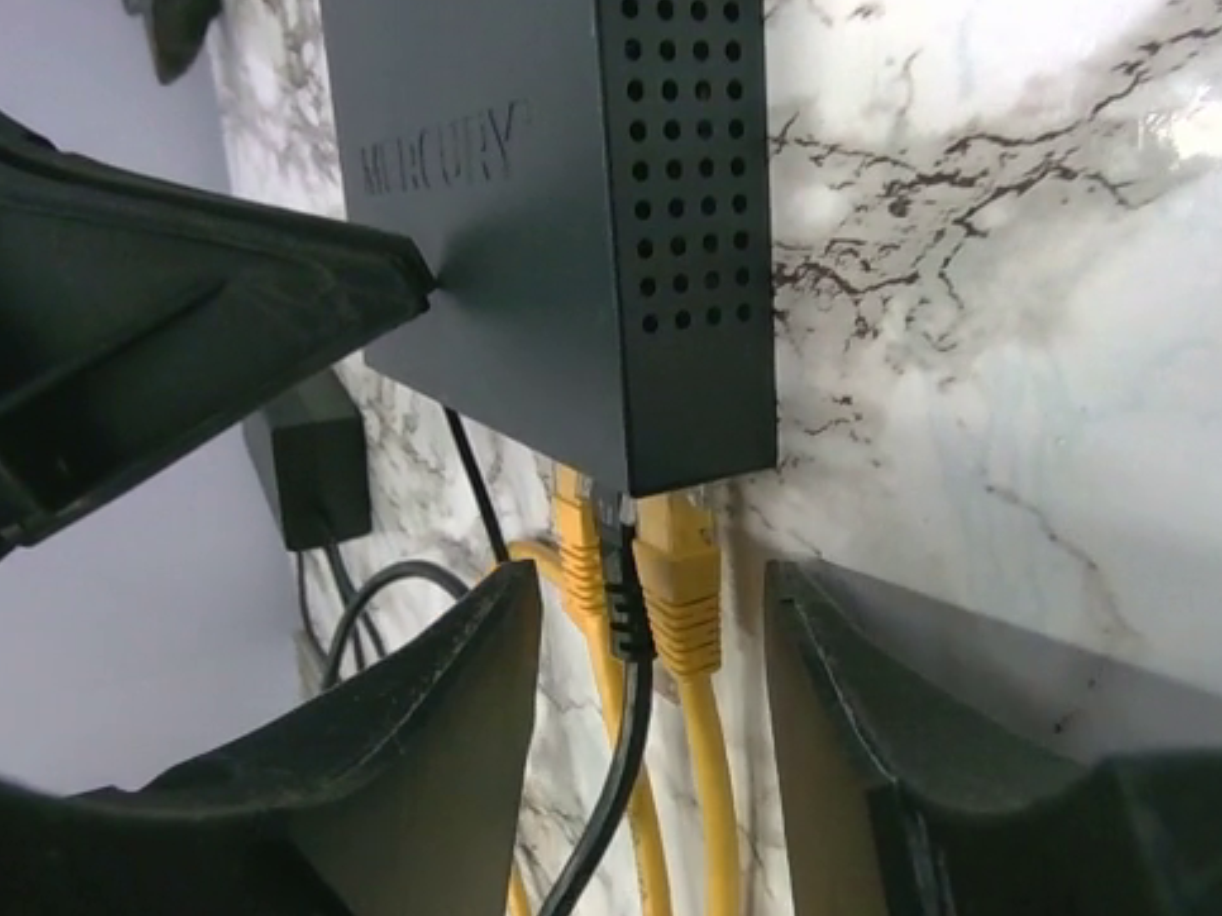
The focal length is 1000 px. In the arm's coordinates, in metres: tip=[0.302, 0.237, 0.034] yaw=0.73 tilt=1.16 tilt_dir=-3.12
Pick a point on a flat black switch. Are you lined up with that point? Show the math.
Flat black switch: pixel (545, 148)
Where the gripper would land, going straight down: (676, 581)
Gap right in the picture ≈ -0.013 m
Gap up in the picture ≈ 0.064 m
Picture right, in the arm's axes = (cos(yaw), sin(yaw)) = (cos(0.73), sin(0.73)) = (0.745, 0.667)
Picture up, in the arm's axes = (-sin(yaw), cos(yaw)) = (-0.667, 0.745)
Move = gap right × picture right + gap up × picture up = -0.013 × (0.745, 0.667) + 0.064 × (-0.667, 0.745) = (-0.052, 0.039) m
New position = tip + move = (0.302, 0.237) + (-0.052, 0.039) = (0.250, 0.276) m
Length of the move = √((-0.052)² + 0.039²) = 0.065 m
Lined up (within 0.02 m)? 0.065 ≥ 0.02, so no
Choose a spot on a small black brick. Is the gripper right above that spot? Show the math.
Small black brick: pixel (325, 489)
Where the gripper would land, going straight down: (676, 581)
Gap right in the picture ≈ -0.294 m
Gap up in the picture ≈ -0.052 m, after correcting for the viewing angle (in raw pixels, the point is above the landing spot)
Picture right, in the arm's axes = (cos(yaw), sin(yaw)) = (cos(0.73), sin(0.73)) = (0.745, 0.667)
Picture up, in the arm's axes = (-sin(yaw), cos(yaw)) = (-0.667, 0.745)
Move = gap right × picture right + gap up × picture up = -0.294 × (0.745, 0.667) + (-0.052) × (-0.667, 0.745) = (-0.184, -0.235) m
New position = tip + move = (0.302, 0.237) + (-0.184, -0.235) = (0.118, 0.002) m
Length of the move = √((-0.184)² + (-0.235)²) = 0.298 m
Lined up (within 0.02 m)? 0.298 ≥ 0.02, so no
